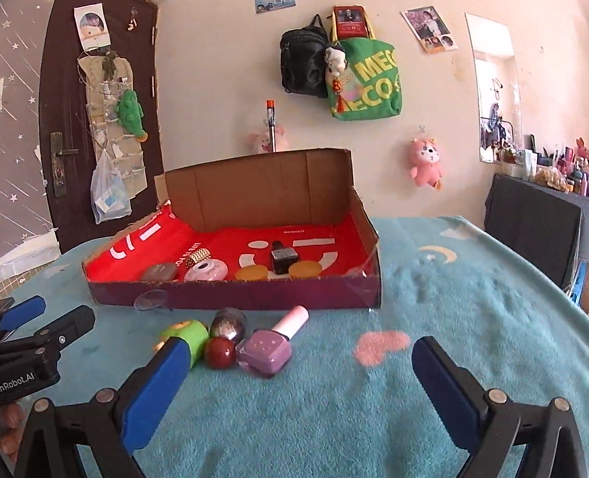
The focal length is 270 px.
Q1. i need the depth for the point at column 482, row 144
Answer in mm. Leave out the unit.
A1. 1083

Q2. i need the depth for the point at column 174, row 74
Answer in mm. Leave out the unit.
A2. 1221

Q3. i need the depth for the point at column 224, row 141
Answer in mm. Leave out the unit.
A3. 1328

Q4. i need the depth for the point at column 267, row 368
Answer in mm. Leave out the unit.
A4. 176

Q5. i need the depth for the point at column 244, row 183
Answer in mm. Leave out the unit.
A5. 475

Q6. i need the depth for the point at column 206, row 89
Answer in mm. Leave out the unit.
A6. 1234

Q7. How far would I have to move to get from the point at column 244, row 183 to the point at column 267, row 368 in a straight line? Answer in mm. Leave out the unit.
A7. 363

